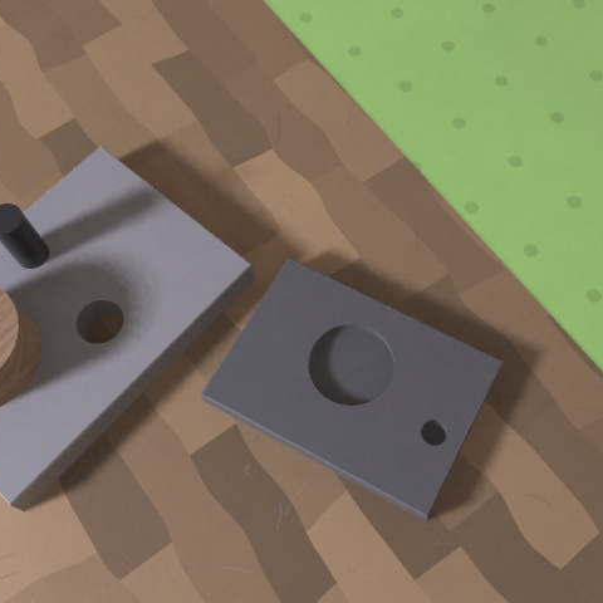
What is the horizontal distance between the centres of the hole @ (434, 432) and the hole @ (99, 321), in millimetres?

128

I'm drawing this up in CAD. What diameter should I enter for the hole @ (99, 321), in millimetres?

18

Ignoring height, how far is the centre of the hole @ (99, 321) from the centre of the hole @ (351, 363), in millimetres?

94

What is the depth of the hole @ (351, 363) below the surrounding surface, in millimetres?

4

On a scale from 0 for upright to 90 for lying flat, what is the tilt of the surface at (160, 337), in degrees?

90

